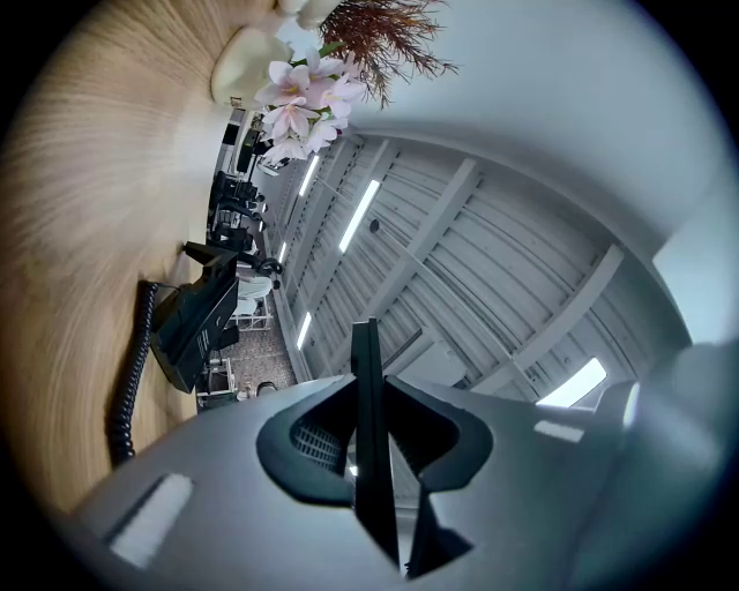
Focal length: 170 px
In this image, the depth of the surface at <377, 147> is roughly 302 cm.
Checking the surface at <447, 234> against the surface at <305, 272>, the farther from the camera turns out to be the surface at <305, 272>.
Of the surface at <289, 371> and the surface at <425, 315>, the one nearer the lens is the surface at <425, 315>.
